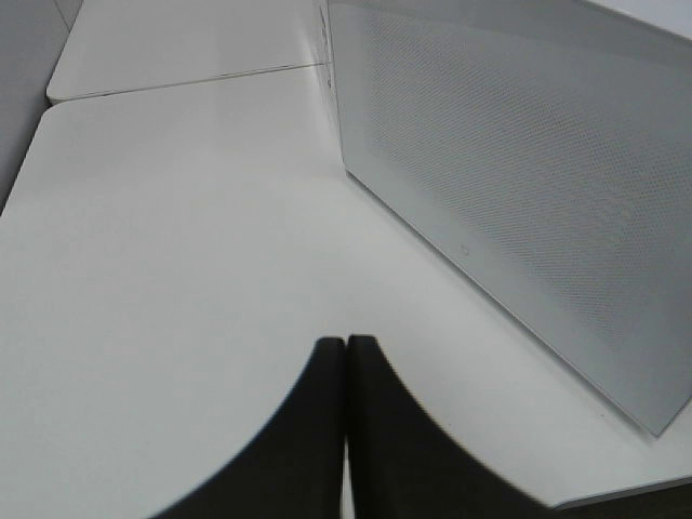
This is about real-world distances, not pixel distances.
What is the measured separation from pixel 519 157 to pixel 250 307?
0.255 meters

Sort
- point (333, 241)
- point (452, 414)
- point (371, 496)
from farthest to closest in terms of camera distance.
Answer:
point (333, 241) → point (452, 414) → point (371, 496)

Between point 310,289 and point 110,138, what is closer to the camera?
point 310,289

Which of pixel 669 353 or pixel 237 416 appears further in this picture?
pixel 237 416

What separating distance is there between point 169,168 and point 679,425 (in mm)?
527

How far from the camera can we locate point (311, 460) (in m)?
0.071

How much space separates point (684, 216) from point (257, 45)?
2.149 feet

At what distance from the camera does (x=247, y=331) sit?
444 mm

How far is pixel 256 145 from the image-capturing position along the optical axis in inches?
24.27

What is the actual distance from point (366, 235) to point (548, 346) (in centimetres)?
18.6

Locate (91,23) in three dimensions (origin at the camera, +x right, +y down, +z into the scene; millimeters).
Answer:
(-411, -346, 876)

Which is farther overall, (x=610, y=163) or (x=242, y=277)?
(x=242, y=277)

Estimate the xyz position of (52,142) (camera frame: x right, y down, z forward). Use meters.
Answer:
(-0.354, -0.114, 0.655)

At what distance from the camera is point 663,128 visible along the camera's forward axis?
238 mm

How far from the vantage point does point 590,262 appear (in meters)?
0.317

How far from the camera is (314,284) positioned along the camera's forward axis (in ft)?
1.545

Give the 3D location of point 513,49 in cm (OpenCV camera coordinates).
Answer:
(9.2, -10.1, 29.1)

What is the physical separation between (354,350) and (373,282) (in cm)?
35.9

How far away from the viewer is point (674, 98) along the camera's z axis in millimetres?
227

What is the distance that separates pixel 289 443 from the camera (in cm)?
7.6

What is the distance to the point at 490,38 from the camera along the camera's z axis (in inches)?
11.86

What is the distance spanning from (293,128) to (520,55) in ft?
1.243

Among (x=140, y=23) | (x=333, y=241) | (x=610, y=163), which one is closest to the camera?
(x=610, y=163)
